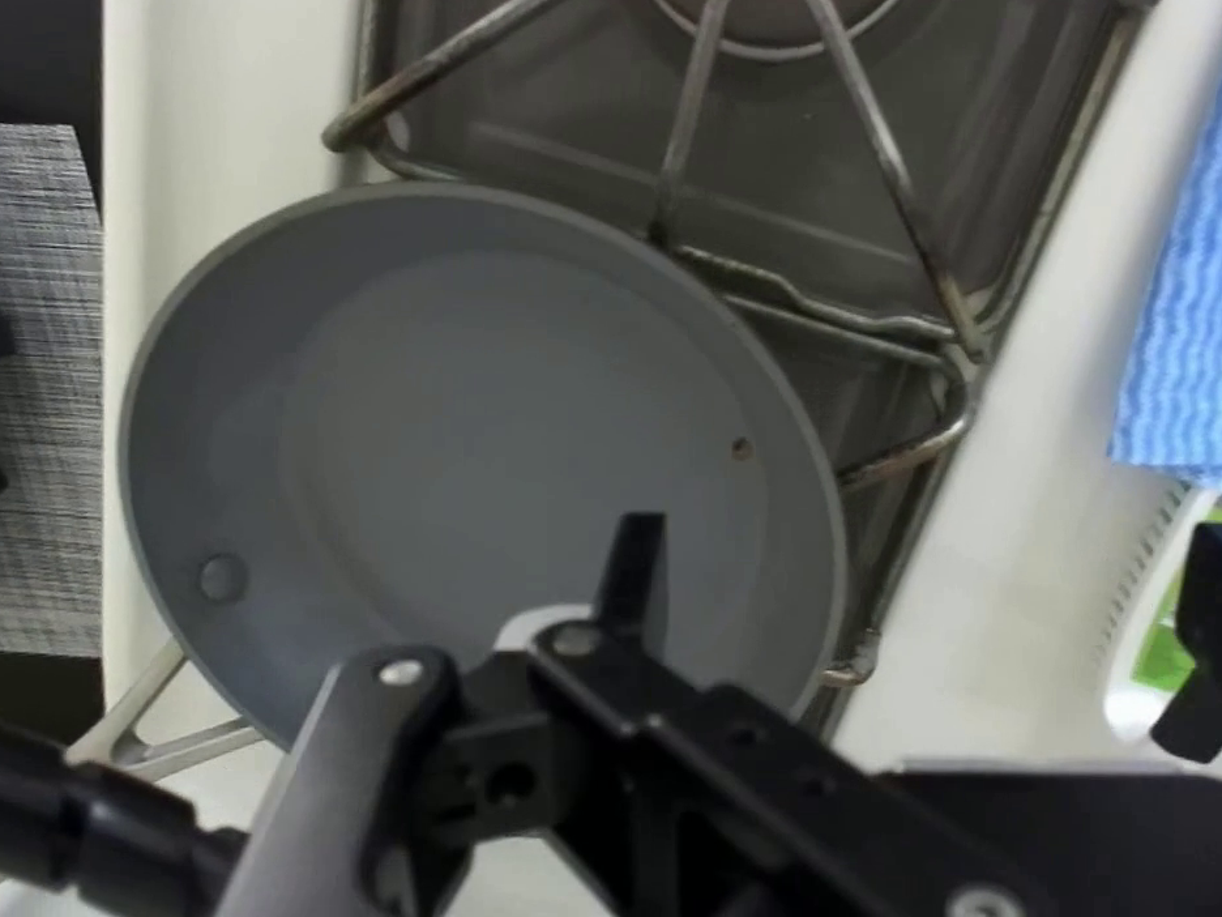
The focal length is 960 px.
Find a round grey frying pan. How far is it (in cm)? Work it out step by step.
Location: (448, 379)
Edges: (123, 478), (813, 434)
Apparent size = √((813 - 123)² + (478 - 434)²) = 691 px
True size ≈ 19.5 cm
Distance from the camera = focal length × true size / apparent size = 960 × 19.5 / 691 = 27.1 cm
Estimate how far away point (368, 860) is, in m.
0.081
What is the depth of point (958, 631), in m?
0.355
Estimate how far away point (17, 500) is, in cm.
57.9
